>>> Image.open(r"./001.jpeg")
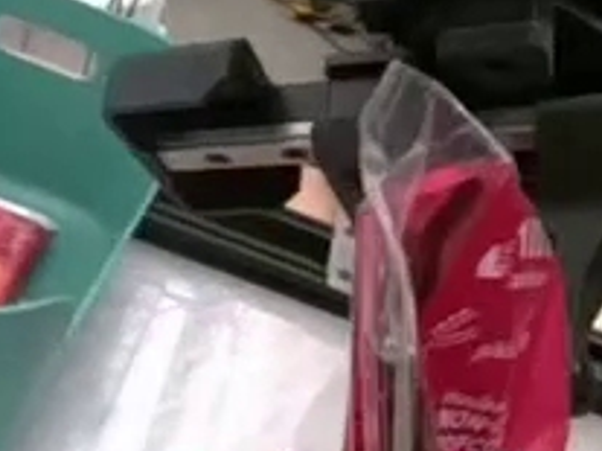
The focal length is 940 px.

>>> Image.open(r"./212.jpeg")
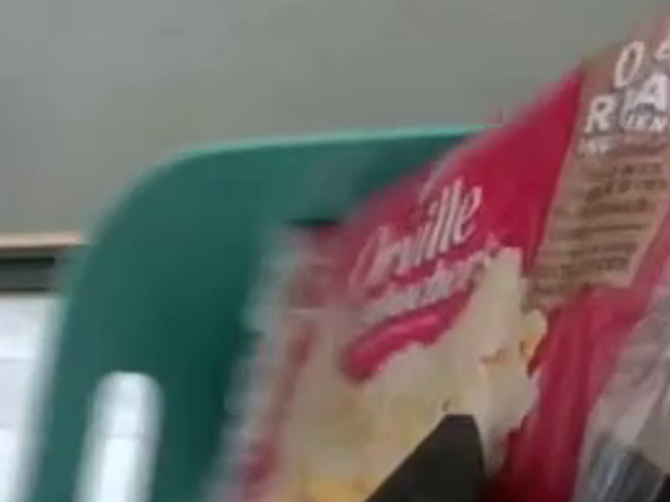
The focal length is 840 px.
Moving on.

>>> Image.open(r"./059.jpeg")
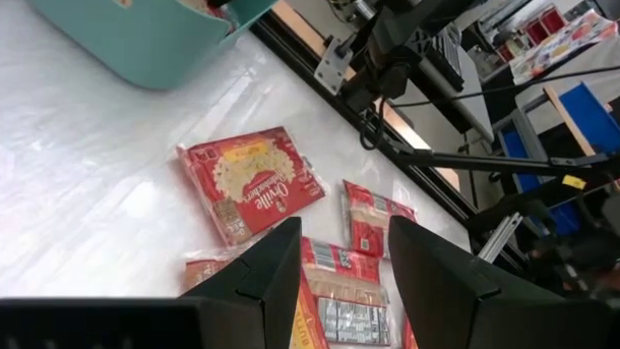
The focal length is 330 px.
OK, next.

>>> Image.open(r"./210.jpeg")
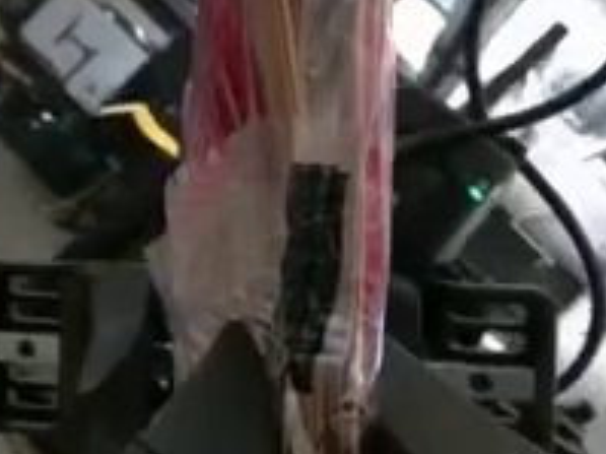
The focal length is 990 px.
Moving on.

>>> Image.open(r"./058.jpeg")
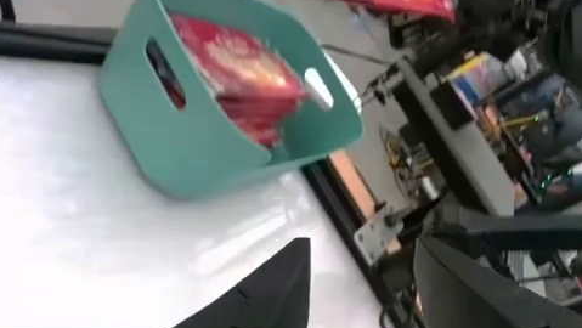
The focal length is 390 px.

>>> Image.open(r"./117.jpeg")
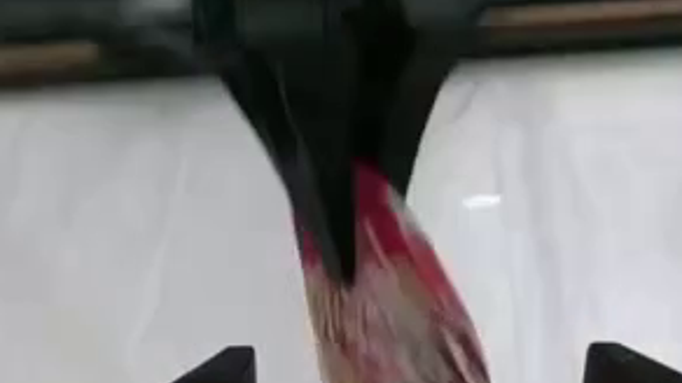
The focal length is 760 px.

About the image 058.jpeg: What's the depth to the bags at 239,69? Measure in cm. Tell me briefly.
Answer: The camera is 39.3 centimeters from the bags at 239,69.
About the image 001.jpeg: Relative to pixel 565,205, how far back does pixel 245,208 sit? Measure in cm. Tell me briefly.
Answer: Approximately 7.4 centimeters.
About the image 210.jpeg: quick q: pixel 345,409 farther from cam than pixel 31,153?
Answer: no
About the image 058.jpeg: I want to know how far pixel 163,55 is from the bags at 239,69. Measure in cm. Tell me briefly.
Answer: Around 9.6 centimeters.
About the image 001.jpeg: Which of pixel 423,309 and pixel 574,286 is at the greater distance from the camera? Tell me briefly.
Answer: Probably pixel 574,286.
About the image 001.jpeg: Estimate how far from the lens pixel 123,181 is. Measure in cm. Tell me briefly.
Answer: Its depth is about 51.7 centimeters.
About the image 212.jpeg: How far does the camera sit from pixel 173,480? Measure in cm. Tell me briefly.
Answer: About 27.3 centimeters from the camera.
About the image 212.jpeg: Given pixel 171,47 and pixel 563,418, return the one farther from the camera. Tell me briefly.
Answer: Pixel 171,47 is further away.
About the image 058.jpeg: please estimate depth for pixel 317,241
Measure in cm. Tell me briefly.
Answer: About 50.4 centimeters.
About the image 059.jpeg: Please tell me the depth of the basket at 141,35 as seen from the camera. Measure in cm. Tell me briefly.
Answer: The depth is 26.7 centimeters.
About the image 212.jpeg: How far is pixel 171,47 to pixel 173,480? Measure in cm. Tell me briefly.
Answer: Approximately 149.3 centimeters.
